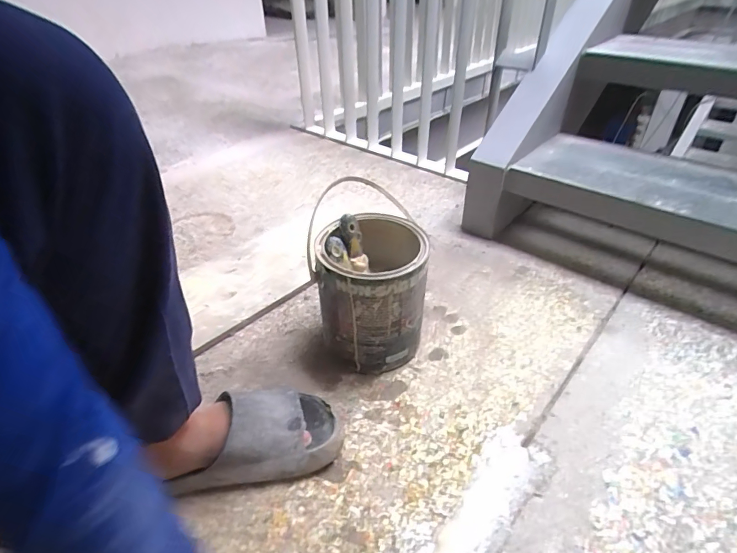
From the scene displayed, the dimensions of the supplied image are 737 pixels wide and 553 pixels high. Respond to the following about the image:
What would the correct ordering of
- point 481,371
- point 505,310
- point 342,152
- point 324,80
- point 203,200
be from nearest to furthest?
point 481,371 < point 505,310 < point 203,200 < point 342,152 < point 324,80

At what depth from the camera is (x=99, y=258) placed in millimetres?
301

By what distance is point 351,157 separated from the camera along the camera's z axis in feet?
4.317

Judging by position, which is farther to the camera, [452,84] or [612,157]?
[452,84]

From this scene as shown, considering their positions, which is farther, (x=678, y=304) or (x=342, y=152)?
(x=342, y=152)

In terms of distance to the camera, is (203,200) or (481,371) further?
(203,200)

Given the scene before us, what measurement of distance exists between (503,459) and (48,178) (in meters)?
0.556

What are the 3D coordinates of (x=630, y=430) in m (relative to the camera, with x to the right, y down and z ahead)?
(0.355, 0.208, 0.577)

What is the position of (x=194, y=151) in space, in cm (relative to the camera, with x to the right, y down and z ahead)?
(-57.9, -41.6, 141.7)

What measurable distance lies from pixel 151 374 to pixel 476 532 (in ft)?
1.265

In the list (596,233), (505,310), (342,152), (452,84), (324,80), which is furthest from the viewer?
(452,84)

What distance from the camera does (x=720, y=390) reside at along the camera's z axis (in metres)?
0.624

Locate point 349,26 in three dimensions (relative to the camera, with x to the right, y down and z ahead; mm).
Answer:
(-62, -816, 1392)

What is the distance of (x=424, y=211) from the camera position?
1039mm

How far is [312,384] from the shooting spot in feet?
2.114

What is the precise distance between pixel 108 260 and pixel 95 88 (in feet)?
0.382

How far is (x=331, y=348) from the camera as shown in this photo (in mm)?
667

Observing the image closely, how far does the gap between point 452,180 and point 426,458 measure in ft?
2.628

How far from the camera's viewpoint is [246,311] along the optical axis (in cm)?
75.8

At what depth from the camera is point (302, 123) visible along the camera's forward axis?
1528 mm

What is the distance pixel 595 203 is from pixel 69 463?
2.799 feet

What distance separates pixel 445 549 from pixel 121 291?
0.423 m

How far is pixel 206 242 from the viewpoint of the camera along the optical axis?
0.946 m
